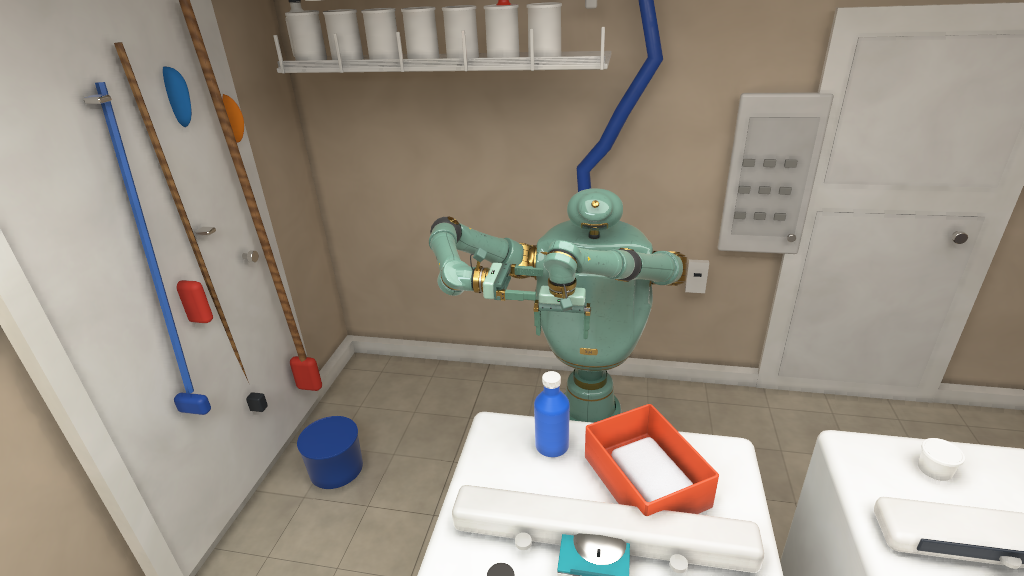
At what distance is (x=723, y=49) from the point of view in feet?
8.313

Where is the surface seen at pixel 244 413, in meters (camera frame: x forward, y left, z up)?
(2.590, 1.204, -0.565)

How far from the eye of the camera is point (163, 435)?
2130mm

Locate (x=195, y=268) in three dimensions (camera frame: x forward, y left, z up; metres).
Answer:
(2.239, 1.232, 0.076)

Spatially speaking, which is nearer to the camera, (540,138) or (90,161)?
(90,161)

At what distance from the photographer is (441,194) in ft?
10.321

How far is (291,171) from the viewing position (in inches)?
119.63

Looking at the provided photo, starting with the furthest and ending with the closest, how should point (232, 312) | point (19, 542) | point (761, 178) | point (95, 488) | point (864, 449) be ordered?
point (761, 178) > point (232, 312) > point (95, 488) > point (19, 542) > point (864, 449)

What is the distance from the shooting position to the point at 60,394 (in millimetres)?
1709

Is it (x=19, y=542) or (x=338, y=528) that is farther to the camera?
(x=338, y=528)

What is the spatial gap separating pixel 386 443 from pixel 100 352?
1.475m

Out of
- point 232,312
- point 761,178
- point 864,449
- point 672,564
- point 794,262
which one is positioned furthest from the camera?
point 794,262

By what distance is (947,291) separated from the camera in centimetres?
278.5

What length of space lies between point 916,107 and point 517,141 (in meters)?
1.746

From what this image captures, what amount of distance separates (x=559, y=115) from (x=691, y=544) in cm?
207.5

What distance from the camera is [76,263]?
1.750 m

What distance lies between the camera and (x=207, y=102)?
2249mm

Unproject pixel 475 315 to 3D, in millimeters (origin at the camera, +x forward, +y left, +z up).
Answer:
(3506, 222, -168)

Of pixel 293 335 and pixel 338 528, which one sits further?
pixel 293 335

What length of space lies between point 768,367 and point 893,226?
0.959 m

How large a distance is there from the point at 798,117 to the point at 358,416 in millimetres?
2659

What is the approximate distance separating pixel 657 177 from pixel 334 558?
229.5cm

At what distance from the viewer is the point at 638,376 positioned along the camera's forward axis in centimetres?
340.1
